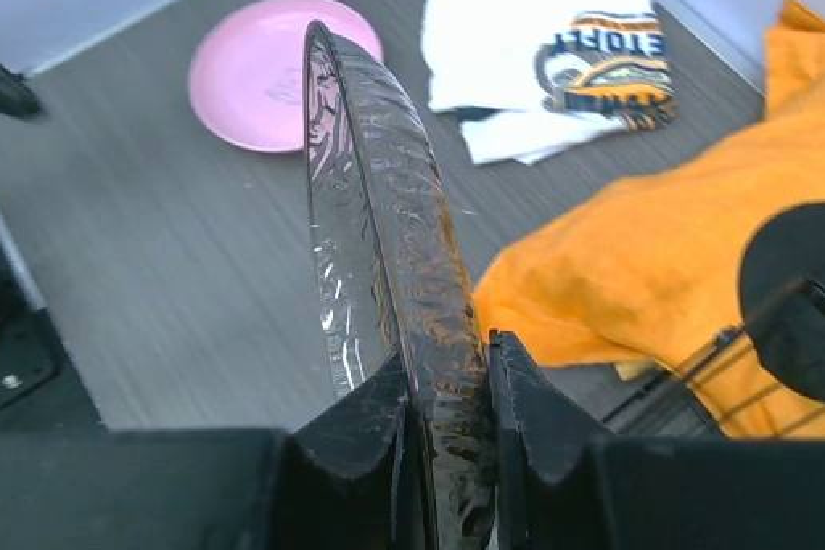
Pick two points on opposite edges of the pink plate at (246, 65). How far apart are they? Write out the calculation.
True size ≈ 19.4 cm
Opposite edges: (217, 134), (334, 1)
Apparent size = √((334 - 217)² + (134 - 1)²) = 177 px
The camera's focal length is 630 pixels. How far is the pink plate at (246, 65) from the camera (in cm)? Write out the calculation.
Depth = focal length × true size / apparent size = 630 × 19.4 / 177 = 69.1 cm
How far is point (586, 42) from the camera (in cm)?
64.1
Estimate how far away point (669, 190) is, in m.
0.51
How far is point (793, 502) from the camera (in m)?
0.03
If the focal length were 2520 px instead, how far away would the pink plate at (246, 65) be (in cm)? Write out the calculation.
Depth = focal length × true size / apparent size = 2520 × 19.4 / 177 = 276.2 cm
